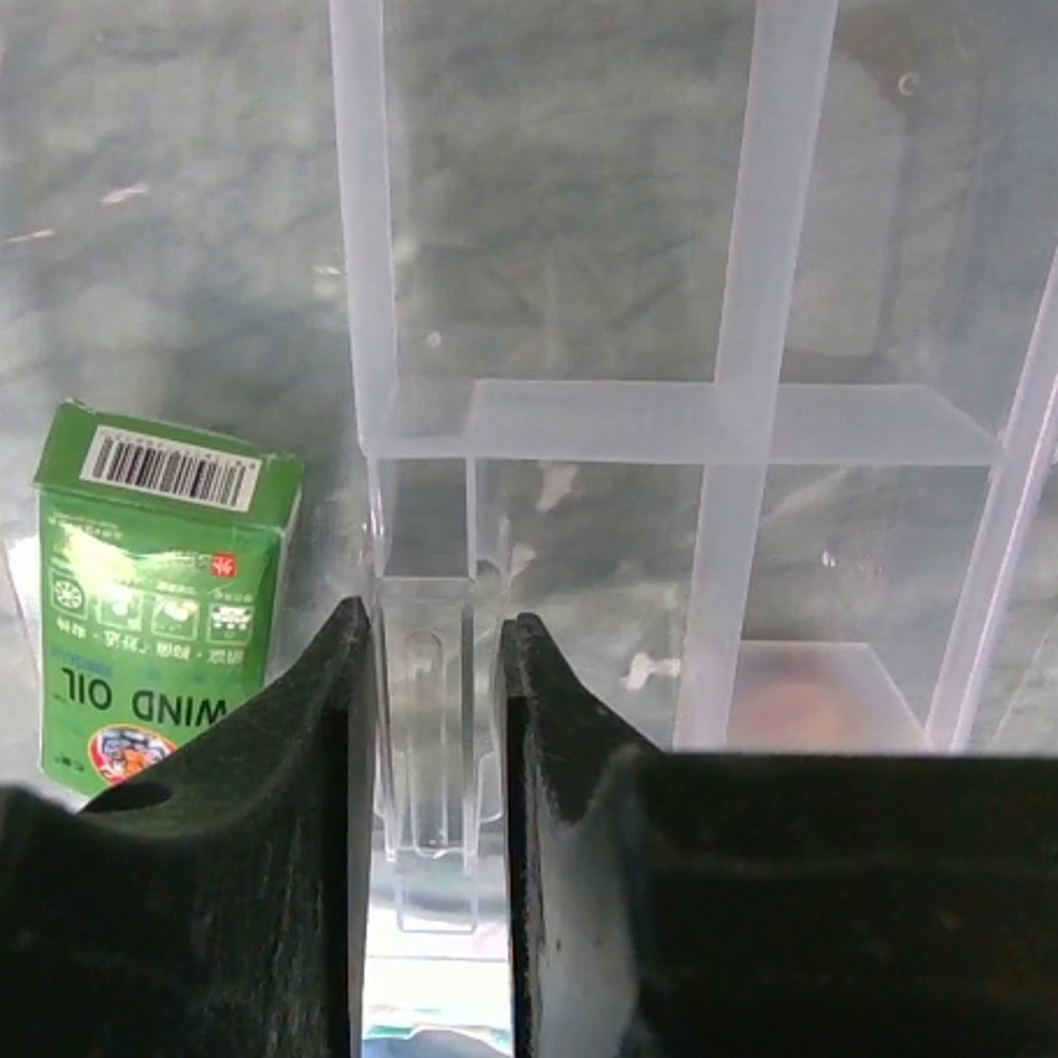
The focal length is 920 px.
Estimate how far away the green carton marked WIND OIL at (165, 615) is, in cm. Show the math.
Real span ≈ 3.3 cm
Edges: (40, 591), (270, 636)
Apparent span = √((270 - 40)² + (636 - 591)²) = 234 px
Distance from the camera = focal length · real span / apparent span = 920 · 3.3 / 234 = 13.0 cm
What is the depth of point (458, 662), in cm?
14.5
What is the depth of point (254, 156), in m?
0.131
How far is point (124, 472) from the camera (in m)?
0.124
